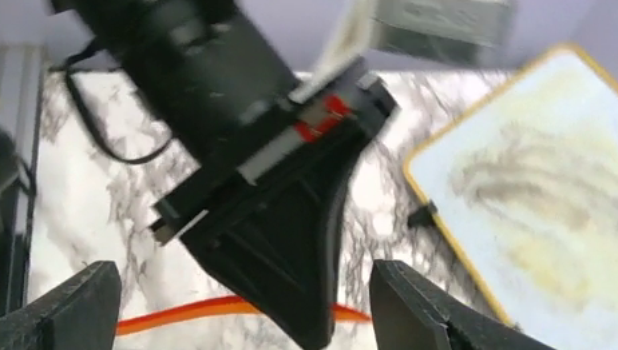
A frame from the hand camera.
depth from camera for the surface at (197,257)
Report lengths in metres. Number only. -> 0.248
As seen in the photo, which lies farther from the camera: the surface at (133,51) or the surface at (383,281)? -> surface at (133,51)
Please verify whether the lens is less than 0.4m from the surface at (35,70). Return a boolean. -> false
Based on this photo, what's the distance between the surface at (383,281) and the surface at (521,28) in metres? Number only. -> 0.802
